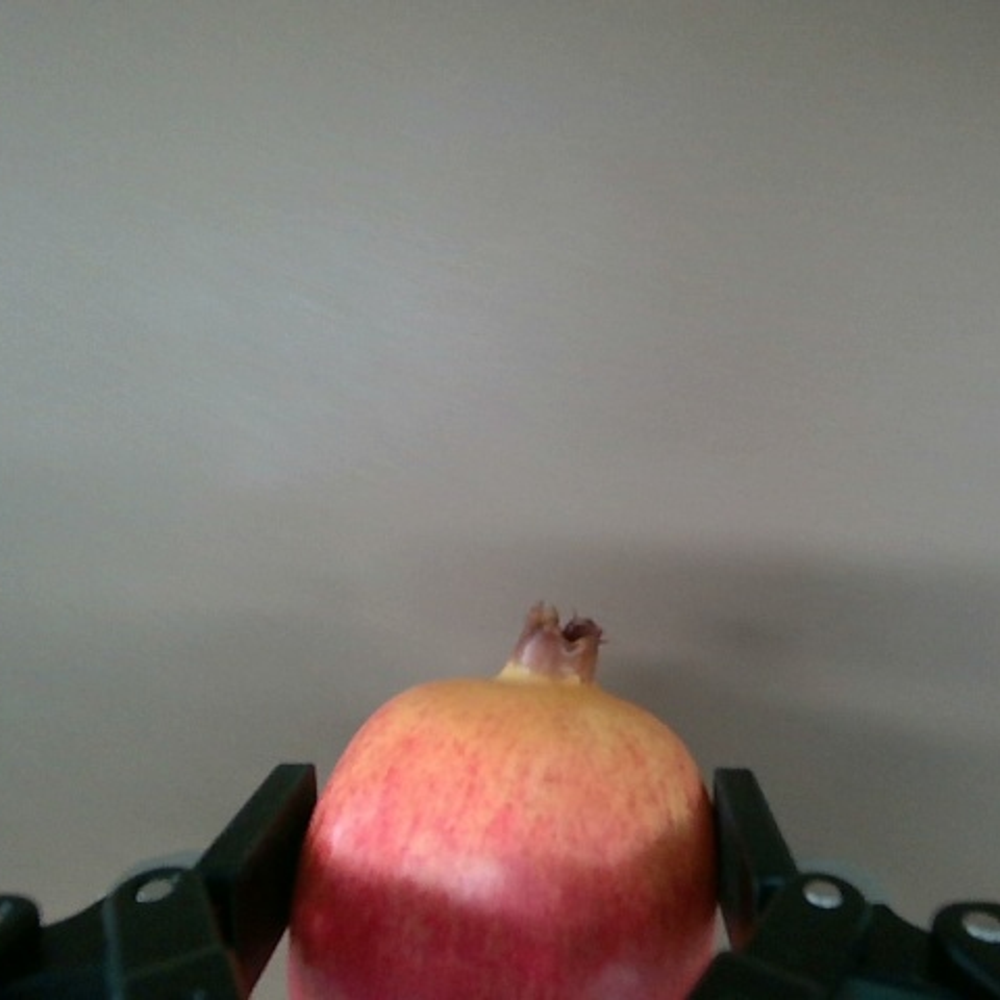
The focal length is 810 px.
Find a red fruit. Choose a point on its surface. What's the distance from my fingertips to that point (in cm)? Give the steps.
Where the fingertips would meet: at (520, 796), depth ≈ 16.4 cm
Red fruit: at (511, 834), depth ≈ 11.7 cm
Forward = object depth − fingertip depth = 11.7 − 16.4 = -4.7 cm
Right of the fingertips ≈ 0.2 cm
Down from the fingertips ≈ -1.1 cm
Straight-line distance = √(forward² + right² + down²) = √((-4.7)² + 0.2² + (-1.1)²) = 4.8 cm
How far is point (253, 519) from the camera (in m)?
0.258
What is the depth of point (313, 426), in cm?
25.6
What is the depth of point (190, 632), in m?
0.261
